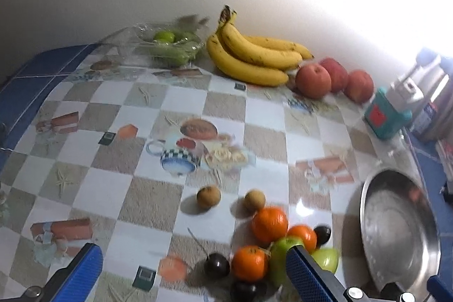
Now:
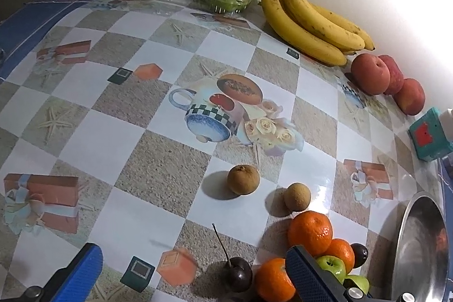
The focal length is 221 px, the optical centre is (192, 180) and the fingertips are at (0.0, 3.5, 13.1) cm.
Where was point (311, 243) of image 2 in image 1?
[269, 231]
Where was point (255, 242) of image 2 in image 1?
[228, 241]
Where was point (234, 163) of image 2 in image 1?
[201, 187]
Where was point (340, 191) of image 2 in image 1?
[295, 188]
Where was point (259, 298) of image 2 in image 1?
[238, 280]
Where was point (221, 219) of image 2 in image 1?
[199, 228]
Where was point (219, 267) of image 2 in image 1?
[203, 263]
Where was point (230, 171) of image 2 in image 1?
[197, 193]
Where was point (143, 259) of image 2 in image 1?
[146, 267]
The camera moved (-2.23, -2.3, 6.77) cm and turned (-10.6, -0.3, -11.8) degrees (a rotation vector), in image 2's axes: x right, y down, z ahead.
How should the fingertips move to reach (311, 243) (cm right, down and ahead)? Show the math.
In image 1: (269, 231)
Lens distortion: too large to triangulate
Depth ≈ 15.0 cm
Right of the camera ≈ 9.4 cm
Down from the camera ≈ 4.9 cm
From the fingertips = (right, down, depth) - fingertips = (9.4, 4.9, 15.0) - (0.0, 3.5, 13.1) = (9.4, 1.4, 1.9) cm
Is that point where the fingertips would close? no
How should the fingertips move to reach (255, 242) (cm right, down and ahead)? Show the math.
In image 1: (228, 241)
Lens distortion: small
Corrected for the turn = (228, 241) rotated by (10.6, 0.3, 11.8) degrees = (219, 205)
Disparity in y = 205 - 242 = -37 px
Pixels from centre = 205 - 180 = 25 px
Depth = (focal length · move down - pixels from centre · move ahead) / disparity = (221 · (-2.3) - 25 · 6.77) / (-37) = (-508.3 - 169.25) / (-37) = -677.55 / (-37) = 18.3 cm
Right of the camera ≈ 5.6 cm
Down from the camera ≈ 5.5 cm
From the fingertips = (right, down, depth) - fingertips = (5.6, 5.5, 18.3) - (0.0, 3.5, 13.1) = (5.6, 2.0, 5.2) cm
Is that point where the fingertips would close? no
